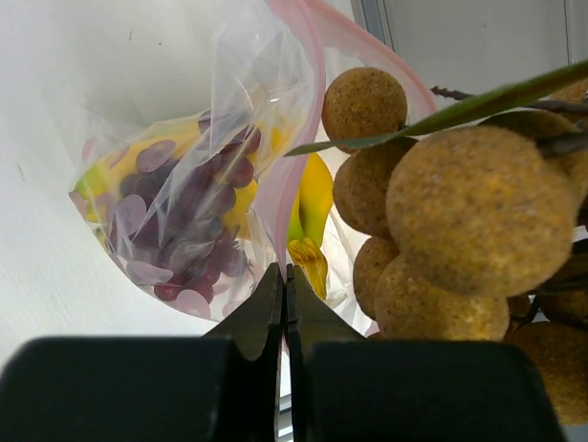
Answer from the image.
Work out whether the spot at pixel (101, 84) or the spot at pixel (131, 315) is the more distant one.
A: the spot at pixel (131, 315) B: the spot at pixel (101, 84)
A
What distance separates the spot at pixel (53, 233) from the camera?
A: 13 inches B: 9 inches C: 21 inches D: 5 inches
A
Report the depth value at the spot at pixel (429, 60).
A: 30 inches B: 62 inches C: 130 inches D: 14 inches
D
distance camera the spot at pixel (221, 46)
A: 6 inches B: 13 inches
B
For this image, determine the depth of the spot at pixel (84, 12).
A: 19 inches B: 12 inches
B
